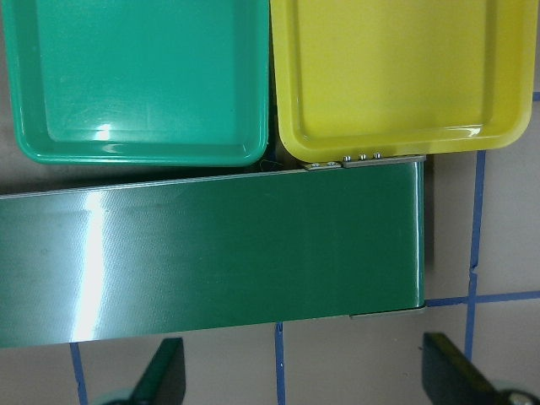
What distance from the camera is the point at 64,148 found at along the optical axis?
0.402 m

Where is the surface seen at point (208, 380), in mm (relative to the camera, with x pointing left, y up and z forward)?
(81, -223, 479)

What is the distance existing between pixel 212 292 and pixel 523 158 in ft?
1.233

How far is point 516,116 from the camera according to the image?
0.408 metres

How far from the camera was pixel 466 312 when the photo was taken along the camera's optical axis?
0.479m

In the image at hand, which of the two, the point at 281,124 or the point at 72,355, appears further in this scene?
the point at 72,355

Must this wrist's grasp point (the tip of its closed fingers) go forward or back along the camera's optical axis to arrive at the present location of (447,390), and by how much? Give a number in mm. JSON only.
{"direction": "back", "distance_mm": 35}

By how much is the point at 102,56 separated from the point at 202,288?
0.257 meters

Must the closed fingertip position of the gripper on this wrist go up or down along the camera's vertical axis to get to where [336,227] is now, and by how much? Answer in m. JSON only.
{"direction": "up", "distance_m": 0.034}

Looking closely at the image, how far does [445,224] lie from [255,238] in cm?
23.2

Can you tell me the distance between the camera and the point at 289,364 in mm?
481

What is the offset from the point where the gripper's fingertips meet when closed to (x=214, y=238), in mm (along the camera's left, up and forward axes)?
(69, 23, 214)

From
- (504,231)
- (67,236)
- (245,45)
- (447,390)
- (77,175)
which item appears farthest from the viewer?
(504,231)

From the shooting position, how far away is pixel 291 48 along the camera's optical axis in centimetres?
39.0

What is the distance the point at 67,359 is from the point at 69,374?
2.0cm

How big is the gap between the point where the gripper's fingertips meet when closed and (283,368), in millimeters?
353

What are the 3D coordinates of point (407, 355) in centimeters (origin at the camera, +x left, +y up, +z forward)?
(-16.6, -19.5, 48.7)

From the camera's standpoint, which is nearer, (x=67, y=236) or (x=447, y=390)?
(x=447, y=390)

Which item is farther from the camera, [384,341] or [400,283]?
[384,341]

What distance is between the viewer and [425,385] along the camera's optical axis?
0.143 metres

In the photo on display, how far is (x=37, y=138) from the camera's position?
0.397 meters

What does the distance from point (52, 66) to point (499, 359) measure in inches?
24.55

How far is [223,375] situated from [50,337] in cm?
20.1

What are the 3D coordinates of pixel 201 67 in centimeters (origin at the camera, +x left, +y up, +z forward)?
(7.6, 13.6, 40.2)

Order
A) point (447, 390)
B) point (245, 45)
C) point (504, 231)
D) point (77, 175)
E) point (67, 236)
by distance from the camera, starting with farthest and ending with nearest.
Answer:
point (504, 231), point (77, 175), point (245, 45), point (67, 236), point (447, 390)

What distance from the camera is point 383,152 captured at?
406mm

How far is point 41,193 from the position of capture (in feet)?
1.187
